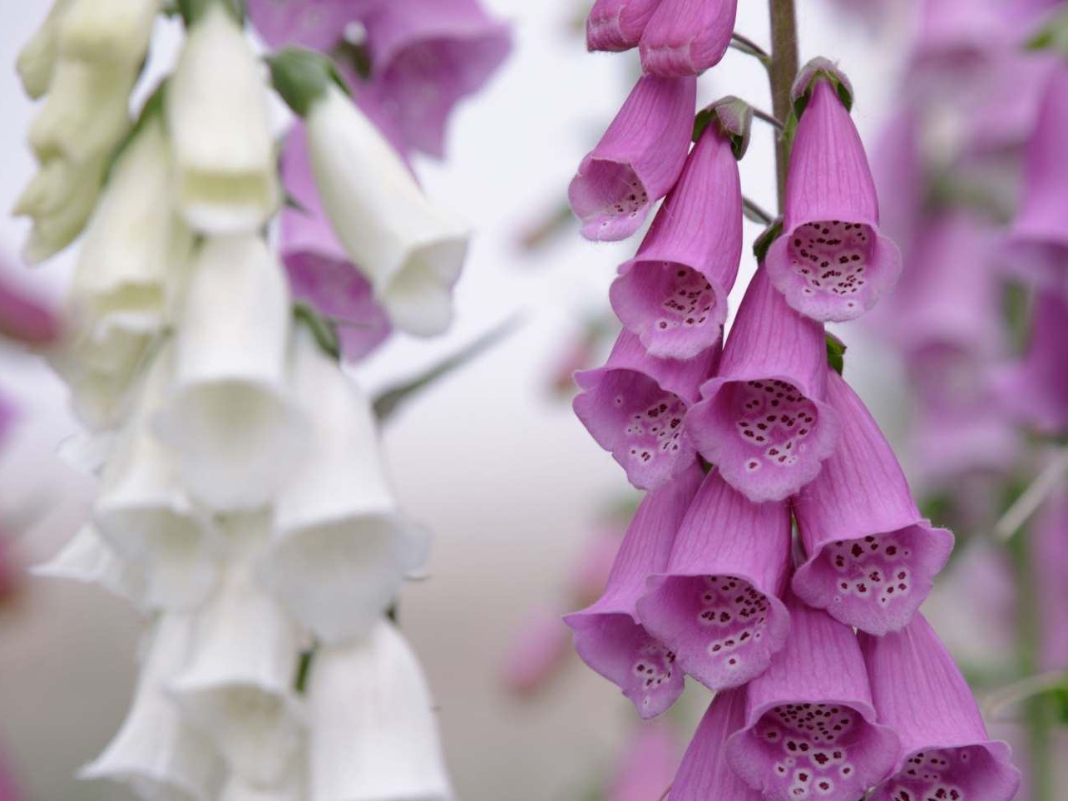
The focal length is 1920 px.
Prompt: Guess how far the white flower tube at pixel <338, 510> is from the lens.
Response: Around 26.6 centimeters.

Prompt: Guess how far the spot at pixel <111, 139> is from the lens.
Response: Around 28.0 centimeters.

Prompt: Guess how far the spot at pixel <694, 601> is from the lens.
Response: Around 27.4 centimeters.

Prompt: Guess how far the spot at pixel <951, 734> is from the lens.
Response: Around 27.4 centimeters.

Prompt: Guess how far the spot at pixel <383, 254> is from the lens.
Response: Around 28.2 centimeters.

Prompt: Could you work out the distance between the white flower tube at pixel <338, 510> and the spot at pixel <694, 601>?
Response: Around 5.1 centimeters, point to point.

